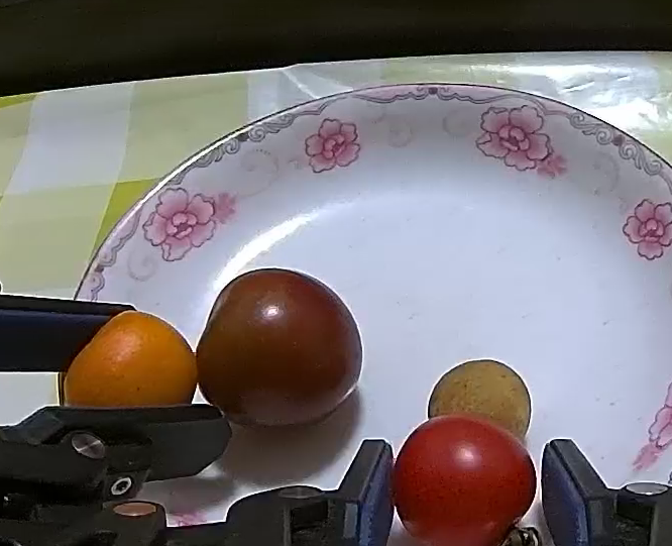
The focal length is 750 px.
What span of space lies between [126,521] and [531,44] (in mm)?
266

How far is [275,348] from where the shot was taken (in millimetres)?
174

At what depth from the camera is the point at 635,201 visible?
0.678 ft

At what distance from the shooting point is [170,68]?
332mm

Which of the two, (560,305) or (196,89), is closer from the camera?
(560,305)

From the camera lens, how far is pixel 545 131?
0.757 feet

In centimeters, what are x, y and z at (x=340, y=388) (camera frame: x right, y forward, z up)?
(0.1, 18.0, -2.8)

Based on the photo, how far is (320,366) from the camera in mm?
176

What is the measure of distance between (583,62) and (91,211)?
20.6 centimetres

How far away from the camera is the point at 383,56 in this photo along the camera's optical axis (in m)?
0.313

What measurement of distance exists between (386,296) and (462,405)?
6.2cm

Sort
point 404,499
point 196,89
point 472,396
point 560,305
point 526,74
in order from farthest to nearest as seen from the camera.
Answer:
point 196,89 > point 526,74 > point 560,305 > point 472,396 > point 404,499

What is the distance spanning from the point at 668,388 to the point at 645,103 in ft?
0.465

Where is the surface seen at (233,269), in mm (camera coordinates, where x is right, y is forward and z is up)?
(-33, 238, 1)

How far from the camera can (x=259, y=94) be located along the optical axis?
0.301 meters

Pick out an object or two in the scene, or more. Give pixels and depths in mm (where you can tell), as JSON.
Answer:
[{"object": "small tan round fruit", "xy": [480, 398]}, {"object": "dark brown-red fruit", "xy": [276, 348], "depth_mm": 174}, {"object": "red tomato", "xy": [465, 481], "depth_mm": 135}, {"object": "orange", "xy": [131, 363], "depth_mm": 168}]

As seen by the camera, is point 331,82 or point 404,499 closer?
point 404,499

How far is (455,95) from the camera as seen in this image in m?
0.244
